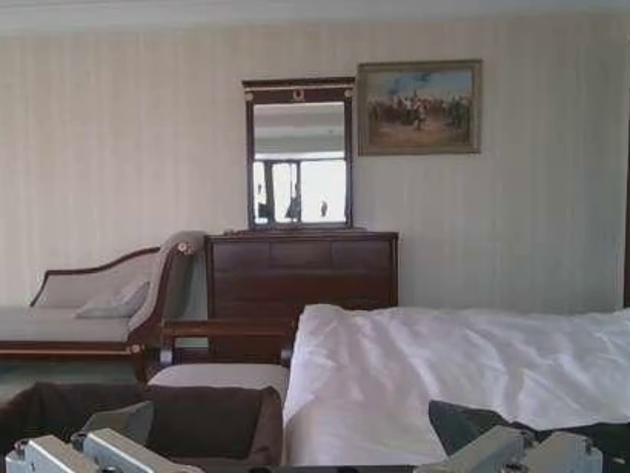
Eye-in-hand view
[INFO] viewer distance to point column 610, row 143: 13.3 feet
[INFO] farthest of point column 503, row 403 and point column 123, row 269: point column 123, row 269
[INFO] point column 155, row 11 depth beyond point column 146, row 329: 2.2 feet
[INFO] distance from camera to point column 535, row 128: 13.2 feet
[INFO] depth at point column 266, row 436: 2.5 feet
